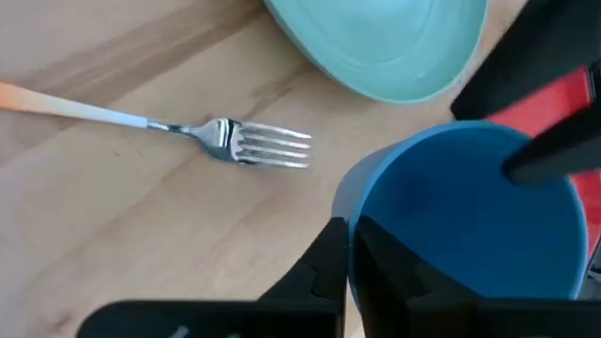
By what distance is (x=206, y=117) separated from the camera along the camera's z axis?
7.55 inches

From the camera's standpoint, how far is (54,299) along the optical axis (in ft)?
0.511

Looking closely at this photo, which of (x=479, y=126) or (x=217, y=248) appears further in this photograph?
(x=217, y=248)

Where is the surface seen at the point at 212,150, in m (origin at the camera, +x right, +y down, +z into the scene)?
(-0.050, -0.011, 0.193)

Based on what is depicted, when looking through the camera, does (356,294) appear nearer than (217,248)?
Yes

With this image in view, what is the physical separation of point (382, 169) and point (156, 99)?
0.132m

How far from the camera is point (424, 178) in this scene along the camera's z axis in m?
0.146

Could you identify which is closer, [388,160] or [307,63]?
[388,160]

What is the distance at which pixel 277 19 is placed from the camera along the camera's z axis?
0.610 feet

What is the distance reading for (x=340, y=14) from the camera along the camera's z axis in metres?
0.235

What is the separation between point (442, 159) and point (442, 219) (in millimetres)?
31

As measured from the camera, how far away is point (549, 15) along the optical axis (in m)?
0.096

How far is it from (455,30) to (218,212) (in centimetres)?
24.4

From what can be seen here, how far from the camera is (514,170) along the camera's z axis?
9.3 cm

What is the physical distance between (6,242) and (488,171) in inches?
7.82

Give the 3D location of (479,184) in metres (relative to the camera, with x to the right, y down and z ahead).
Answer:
(0.070, 0.006, 0.130)

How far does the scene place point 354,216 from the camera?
0.094 m
